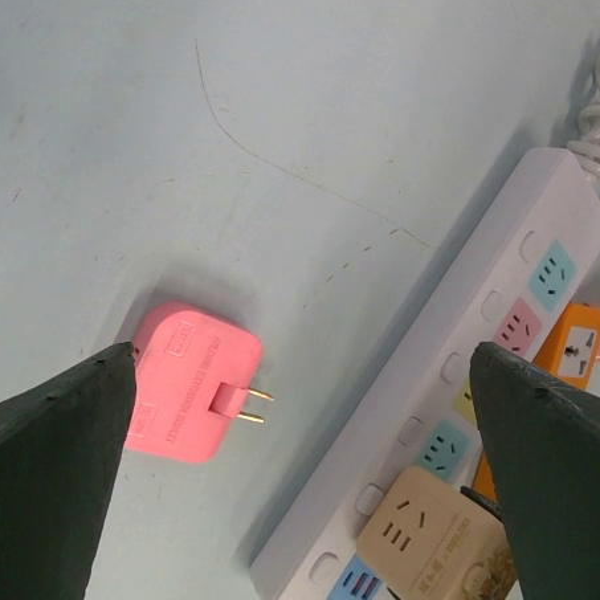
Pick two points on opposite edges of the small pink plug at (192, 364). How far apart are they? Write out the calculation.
Real size ≈ 6.6 cm
Edge pixels: (166, 457), (207, 314)
Apparent size = sqrt((207 - 166)^2 + (457 - 314)^2) = 149 px
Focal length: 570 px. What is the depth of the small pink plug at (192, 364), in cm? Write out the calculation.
Depth = focal length * real size / apparent size = 570 * 6.6 / 149 = 25.2 cm
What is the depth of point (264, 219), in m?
0.267
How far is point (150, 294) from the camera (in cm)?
24.6
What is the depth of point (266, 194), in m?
0.265
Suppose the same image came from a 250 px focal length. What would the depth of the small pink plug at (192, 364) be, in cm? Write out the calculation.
Depth = focal length * real size / apparent size = 250 * 6.6 / 149 = 11.1 cm
